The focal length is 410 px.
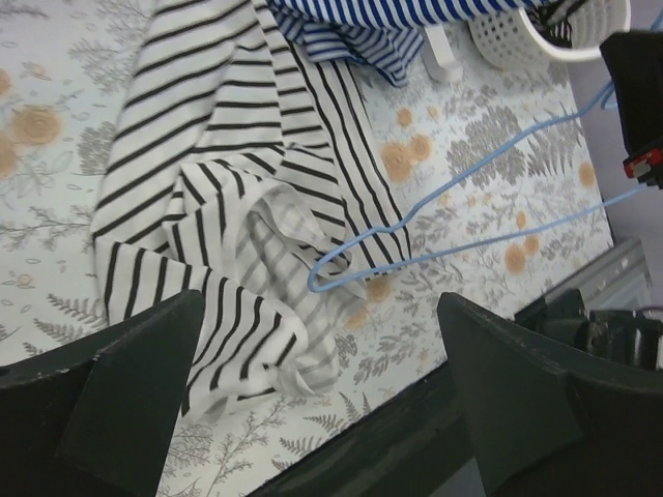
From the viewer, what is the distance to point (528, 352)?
0.289 feet

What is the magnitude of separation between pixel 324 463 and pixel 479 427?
0.325 m

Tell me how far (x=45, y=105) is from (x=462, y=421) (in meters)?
0.519

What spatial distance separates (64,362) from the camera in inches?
3.17

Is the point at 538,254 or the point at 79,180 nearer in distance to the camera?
the point at 79,180

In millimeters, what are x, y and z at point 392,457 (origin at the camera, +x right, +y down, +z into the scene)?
(73, 218, 430)

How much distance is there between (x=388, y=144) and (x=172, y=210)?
247 mm

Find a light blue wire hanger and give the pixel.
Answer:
[456, 249]

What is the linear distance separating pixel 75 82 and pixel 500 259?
493mm

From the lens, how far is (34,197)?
29.9 centimetres

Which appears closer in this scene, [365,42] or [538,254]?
[365,42]

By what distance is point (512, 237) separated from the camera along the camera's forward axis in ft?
1.744

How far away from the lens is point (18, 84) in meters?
0.298

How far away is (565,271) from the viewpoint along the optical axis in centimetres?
58.2

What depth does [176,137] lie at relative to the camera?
0.340 metres

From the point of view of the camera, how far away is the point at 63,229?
306mm

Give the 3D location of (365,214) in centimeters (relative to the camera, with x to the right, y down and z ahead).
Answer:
(4.3, -3.9, 42.2)

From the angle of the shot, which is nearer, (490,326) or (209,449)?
(490,326)
